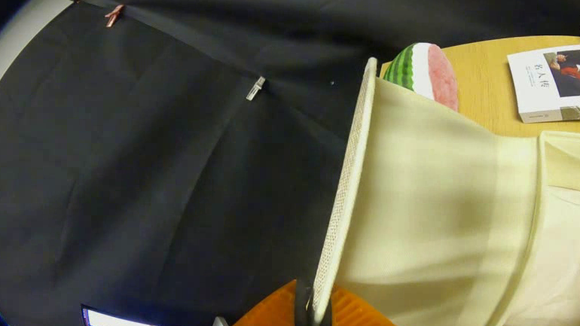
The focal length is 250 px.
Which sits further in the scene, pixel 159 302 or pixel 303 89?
pixel 303 89

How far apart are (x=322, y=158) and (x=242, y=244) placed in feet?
1.663

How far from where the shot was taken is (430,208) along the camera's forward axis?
174 millimetres

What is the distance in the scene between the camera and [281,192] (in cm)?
92.4

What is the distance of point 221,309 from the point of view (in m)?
0.744

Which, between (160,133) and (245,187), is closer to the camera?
(160,133)

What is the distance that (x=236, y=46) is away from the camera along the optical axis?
0.796 m

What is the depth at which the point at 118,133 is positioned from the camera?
0.652 m

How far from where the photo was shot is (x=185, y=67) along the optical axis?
0.774 m

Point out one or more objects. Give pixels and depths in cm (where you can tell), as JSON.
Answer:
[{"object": "book", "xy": [568, 83]}, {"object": "storage box", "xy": [572, 256]}, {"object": "watermelon slice toy", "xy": [428, 71], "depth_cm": 36.8}, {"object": "wooden desk", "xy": [489, 83], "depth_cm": 37.1}]

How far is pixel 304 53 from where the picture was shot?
2.497 ft

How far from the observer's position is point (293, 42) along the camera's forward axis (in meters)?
0.728

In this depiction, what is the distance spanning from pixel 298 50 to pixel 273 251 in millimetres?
827

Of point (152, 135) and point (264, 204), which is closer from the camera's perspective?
point (152, 135)

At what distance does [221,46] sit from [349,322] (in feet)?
3.165

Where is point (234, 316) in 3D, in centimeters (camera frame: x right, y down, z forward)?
(-23.4, 66.6, 75.9)

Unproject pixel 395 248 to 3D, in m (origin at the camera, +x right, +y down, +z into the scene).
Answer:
(0.077, 0.072, 0.160)

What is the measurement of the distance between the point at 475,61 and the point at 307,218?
0.851 meters
